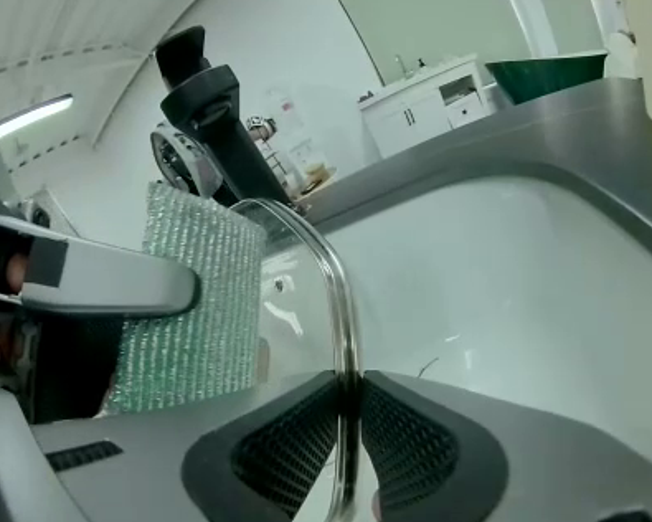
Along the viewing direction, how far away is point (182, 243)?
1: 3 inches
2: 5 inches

2

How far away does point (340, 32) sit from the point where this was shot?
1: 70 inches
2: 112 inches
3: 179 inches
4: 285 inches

1

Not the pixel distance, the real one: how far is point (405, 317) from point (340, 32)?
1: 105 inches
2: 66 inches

1

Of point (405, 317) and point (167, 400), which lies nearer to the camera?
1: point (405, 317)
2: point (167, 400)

2

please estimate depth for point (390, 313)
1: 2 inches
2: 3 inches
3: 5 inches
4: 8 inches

4

